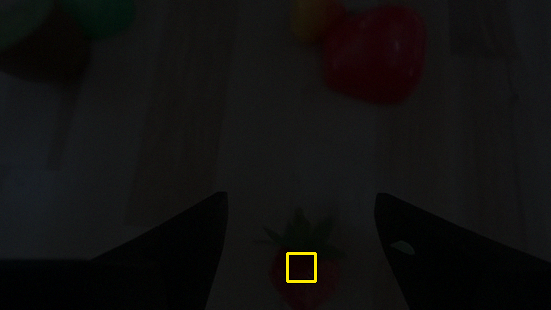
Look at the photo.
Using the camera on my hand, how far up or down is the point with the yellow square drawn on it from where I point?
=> 33 mm down
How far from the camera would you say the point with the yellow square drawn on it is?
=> about 122 mm
